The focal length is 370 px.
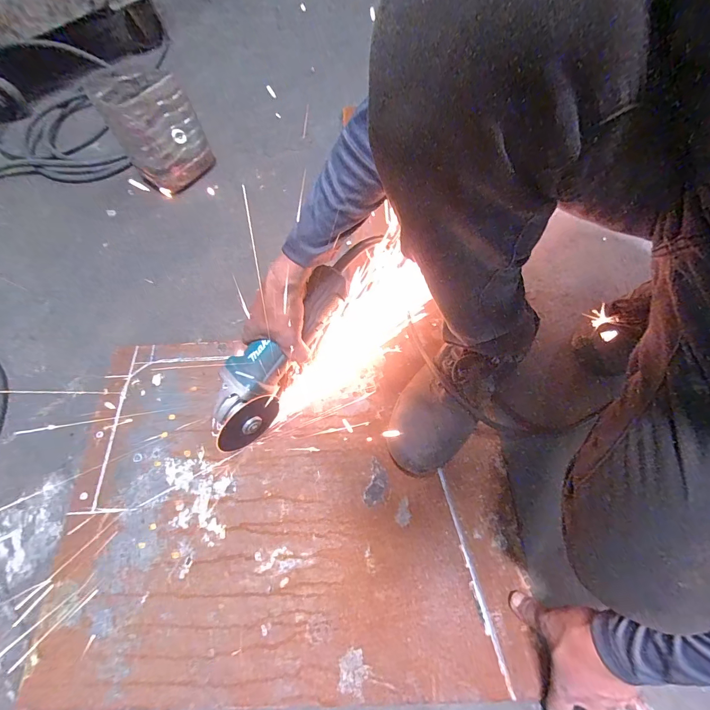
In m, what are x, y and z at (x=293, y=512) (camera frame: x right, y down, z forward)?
(-0.087, 0.221, 0.515)

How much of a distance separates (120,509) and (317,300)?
1.353 ft

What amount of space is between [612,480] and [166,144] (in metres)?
0.937

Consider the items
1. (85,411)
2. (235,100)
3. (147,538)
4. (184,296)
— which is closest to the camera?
(147,538)

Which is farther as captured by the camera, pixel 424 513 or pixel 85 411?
pixel 85 411

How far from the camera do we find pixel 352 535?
1.640 ft

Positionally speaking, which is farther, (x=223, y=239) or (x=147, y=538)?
(x=223, y=239)

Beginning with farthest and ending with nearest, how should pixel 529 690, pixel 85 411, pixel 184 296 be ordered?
pixel 184 296 → pixel 85 411 → pixel 529 690

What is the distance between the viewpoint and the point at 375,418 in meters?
0.576

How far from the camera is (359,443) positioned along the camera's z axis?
559 mm

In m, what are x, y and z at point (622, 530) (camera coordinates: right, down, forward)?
(0.210, 0.137, 0.291)

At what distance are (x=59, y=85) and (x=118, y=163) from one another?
0.434m

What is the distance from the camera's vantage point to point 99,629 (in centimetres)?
45.7

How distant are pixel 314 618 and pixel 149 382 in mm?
434

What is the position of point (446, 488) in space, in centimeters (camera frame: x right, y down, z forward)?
(12.9, 19.0, 52.4)

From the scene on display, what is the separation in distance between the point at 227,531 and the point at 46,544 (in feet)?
0.878

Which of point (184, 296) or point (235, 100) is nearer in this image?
point (184, 296)

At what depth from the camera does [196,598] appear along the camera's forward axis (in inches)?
18.57

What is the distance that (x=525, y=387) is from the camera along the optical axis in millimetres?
586

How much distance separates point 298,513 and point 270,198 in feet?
2.182

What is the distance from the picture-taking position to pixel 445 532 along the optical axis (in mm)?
498

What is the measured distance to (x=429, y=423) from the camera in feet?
1.633

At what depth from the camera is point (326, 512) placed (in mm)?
514
